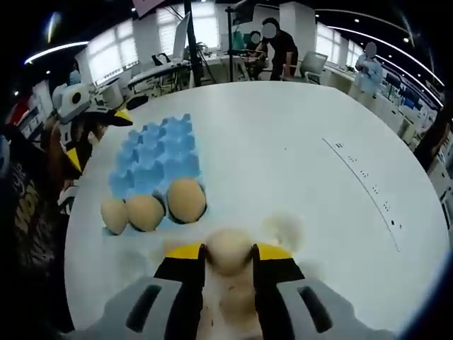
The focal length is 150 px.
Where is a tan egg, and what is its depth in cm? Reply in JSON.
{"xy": [186, 197], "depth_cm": 14.1}
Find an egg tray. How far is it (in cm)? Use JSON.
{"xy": [142, 173], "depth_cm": 18.2}
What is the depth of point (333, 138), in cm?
27.8
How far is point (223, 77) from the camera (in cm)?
171.4
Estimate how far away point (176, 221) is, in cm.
14.2
